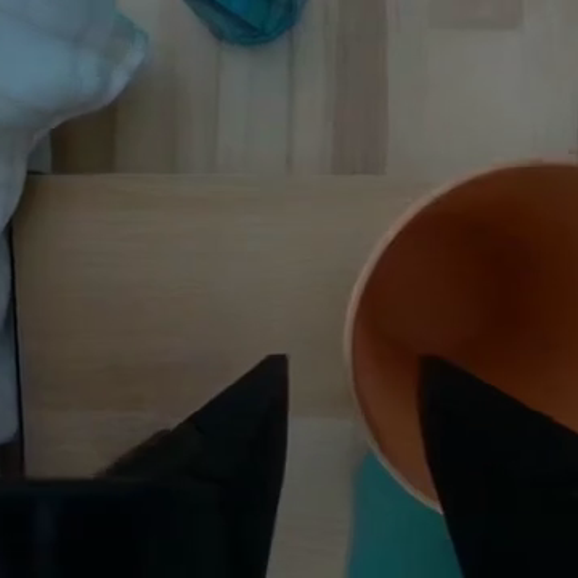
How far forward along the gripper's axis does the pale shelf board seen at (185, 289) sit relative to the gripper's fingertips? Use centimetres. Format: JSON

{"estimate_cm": 13.5}

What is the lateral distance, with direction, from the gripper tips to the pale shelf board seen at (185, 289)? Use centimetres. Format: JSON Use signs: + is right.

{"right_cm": -7.2}

